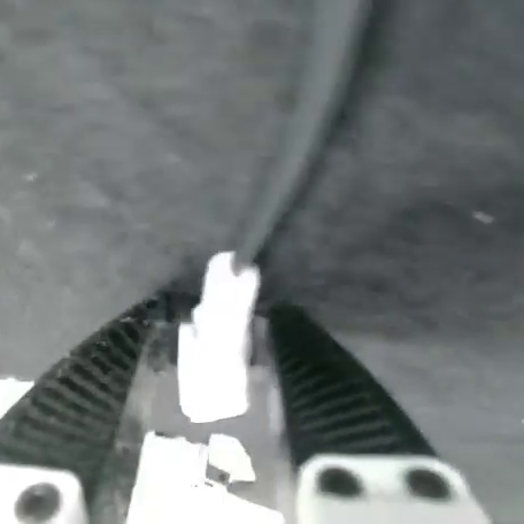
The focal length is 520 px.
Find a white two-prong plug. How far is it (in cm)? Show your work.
Location: (218, 345)
Edge pixels: (178, 334), (249, 340)
Size in the image = sqrt((249 - 178)^2 + (340 - 334)^2) = 71 px
Actual size ≈ 1.7 cm
Depth = focal length * actual size / size in the image = 520 * 1.7 / 71 = 12.5 cm
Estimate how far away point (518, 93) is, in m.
0.07
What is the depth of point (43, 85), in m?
0.09
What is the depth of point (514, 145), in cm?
7.2
